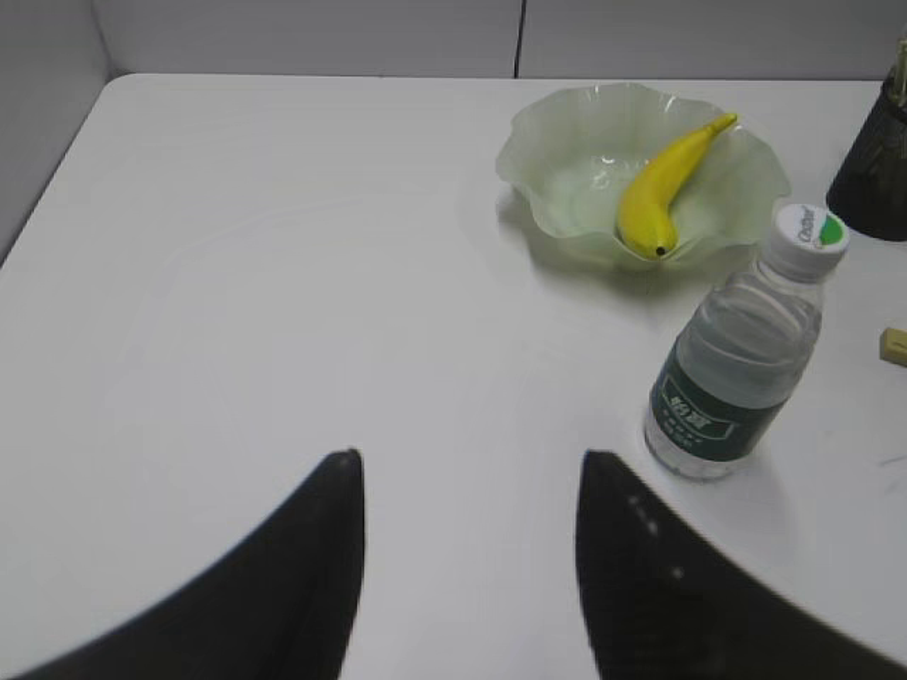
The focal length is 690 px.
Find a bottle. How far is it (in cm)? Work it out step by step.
Location: (734, 364)
Edge pixels: (699, 306), (801, 374)
Apparent size = √((801 − 699)² + (374 − 306)²) = 123 px
Real size ≈ 5.6 cm
Distance from the camera = focal length × real size ÷ apparent size = 690 × 5.6 ÷ 123 = 31.4 cm
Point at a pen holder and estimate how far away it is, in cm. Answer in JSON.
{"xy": [868, 194], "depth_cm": 54.5}
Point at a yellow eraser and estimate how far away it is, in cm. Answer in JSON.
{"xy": [893, 343], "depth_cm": 46.5}
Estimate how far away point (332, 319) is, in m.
0.470
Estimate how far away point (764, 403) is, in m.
0.340
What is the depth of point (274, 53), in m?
0.676
